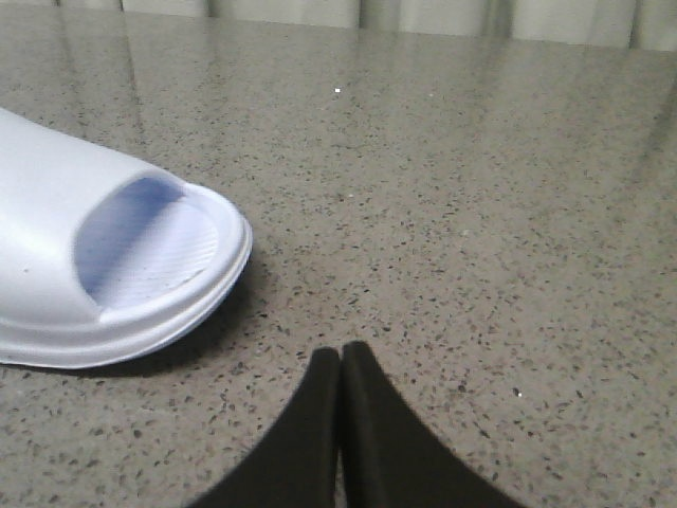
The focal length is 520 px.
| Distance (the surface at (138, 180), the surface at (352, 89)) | 24.5 cm |
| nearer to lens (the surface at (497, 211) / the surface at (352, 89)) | the surface at (497, 211) |
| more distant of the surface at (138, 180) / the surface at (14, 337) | the surface at (138, 180) |
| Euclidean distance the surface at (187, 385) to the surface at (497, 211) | 17.4 cm |
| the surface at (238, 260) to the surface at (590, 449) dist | 12.6 cm |
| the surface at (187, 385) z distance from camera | 16.7 cm |
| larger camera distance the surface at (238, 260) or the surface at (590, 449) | the surface at (238, 260) |
